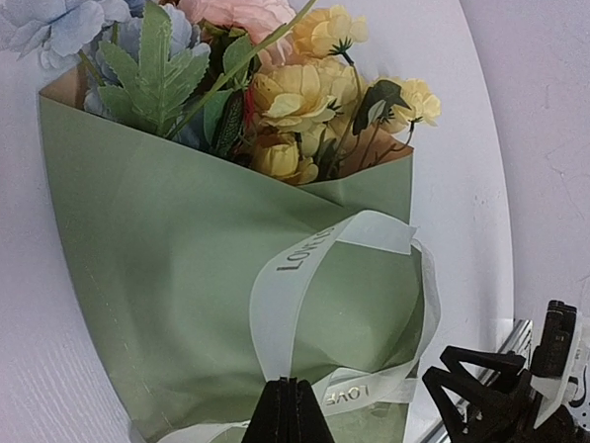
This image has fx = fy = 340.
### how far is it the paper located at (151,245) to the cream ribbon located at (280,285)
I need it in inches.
I'd say 2.5 in.

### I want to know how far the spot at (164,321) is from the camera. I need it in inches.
About 6.3 in from the camera.

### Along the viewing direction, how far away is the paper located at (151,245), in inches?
I'd say 6.0 in.

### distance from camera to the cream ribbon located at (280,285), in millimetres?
148 mm from the camera.

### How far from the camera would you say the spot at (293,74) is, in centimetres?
19.8 cm, roughly.

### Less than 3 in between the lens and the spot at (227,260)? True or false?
False.

